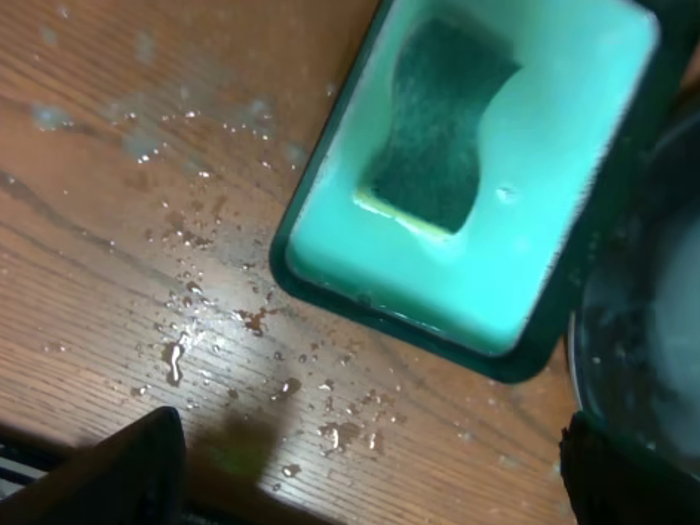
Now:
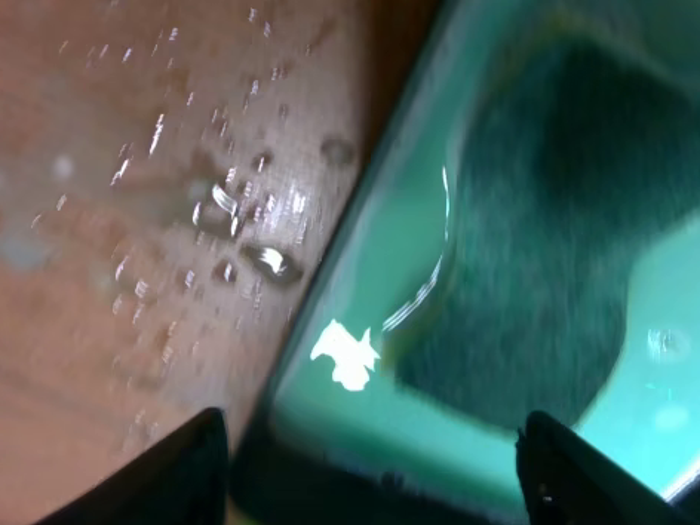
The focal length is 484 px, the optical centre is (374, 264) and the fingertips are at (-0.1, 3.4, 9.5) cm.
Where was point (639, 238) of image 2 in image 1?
[475, 111]
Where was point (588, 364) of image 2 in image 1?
[464, 181]
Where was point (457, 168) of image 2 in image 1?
[391, 79]
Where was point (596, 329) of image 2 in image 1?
[465, 160]
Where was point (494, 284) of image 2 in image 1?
[413, 133]
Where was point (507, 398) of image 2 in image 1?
[427, 190]
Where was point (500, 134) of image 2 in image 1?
[409, 57]
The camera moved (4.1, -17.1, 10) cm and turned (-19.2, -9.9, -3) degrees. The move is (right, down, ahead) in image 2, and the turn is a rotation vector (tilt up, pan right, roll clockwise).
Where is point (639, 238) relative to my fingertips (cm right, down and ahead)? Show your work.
Same point in image 1: (475, 111)
Lens distortion: small
With the camera's turn undone = (475, 111) rotated by (19.2, 9.9, 3) degrees = (612, -105)
Disparity in y = -105 − 238 = -343 px
Pixels from centre = -105 − 264 = -369 px
Depth = (focal length × move down − pixels from centre × move ahead) ÷ disparity = (484 × (-17.1) − (-369) × 10) ÷ (-343) = (-8276.4 − (-3690)) ÷ (-343) = -4586.4 ÷ (-343) = 13.4 cm
Right of the camera = (x − centre x) × depth ÷ focal length = (639 − 374) × 13.4 ÷ 484 = 7.3 cm
Down from the camera = (y − centre y) × depth ÷ focal length = (238 − 264) × 13.4 ÷ 484 = -0.7 cm
Offset = (right, down, depth) − fingertips = (7.3, -0.7, 13.4) − (-0.1, 3.4, 9.5) = (7.4, -4.1, 3.9) cm
Between the fingers? no
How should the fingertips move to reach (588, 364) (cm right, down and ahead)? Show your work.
Same point in image 1: (464, 181)
Lens distortion: small
With the camera's turn undone = (464, 181) rotated by (19.2, 9.9, 3) degrees = (583, -6)
Disparity in y = -6 − 364 = -370 px
Pixels from centre = -6 − 264 = -270 px
Depth = (focal length × move down − pixels from centre × move ahead) ÷ disparity = (484 × (-17.1) − (-270) × 10) ÷ (-370) = (-8276.4 − (-2700)) ÷ (-370) = -5576.4 ÷ (-370) = 15.1 cm
Right of the camera = (x − centre x) × depth ÷ focal length = (588 − 374) × 15.1 ÷ 484 = 6.7 cm
Down from the camera = (y − centre y) × depth ÷ focal length = (364 − 264) × 15.1 ÷ 484 = 3.1 cm
Offset = (right, down, depth) − fingertips = (6.7, 3.1, 15.1) − (-0.1, 3.4, 9.5) = (6.8, -0.3, 5.6) cm
Between the fingers? no
